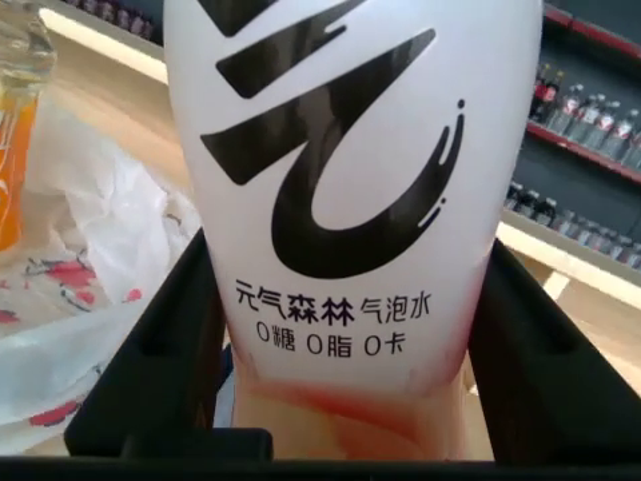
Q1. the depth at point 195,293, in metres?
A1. Roughly 0.094 metres from the viewpoint.

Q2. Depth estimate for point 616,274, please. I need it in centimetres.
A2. It's roughly 42.9 centimetres from the lens.

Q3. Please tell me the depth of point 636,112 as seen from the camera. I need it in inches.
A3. Its depth is about 67.4 inches.

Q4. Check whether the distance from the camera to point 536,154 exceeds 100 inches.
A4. No.

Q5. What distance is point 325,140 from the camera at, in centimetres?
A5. Close to 6.6 centimetres.

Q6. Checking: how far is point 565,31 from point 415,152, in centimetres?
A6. 199.2 centimetres or so.

